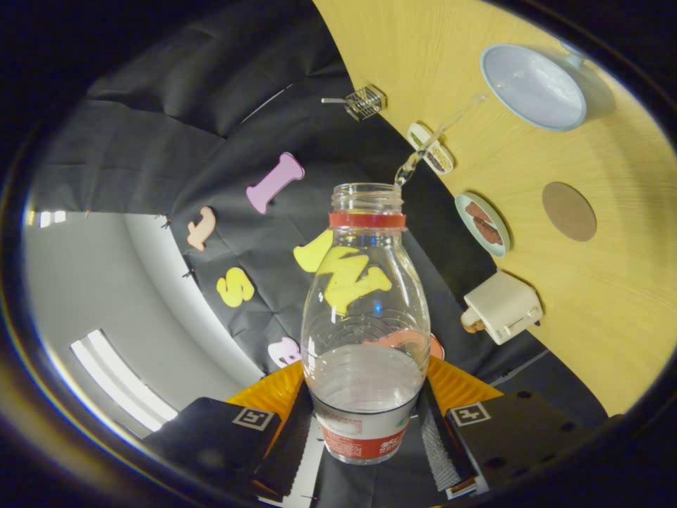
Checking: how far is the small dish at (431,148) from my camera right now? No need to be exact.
48 cm
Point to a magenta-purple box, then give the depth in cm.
The camera can't see the magenta-purple box from here.
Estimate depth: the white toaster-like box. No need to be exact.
43 cm
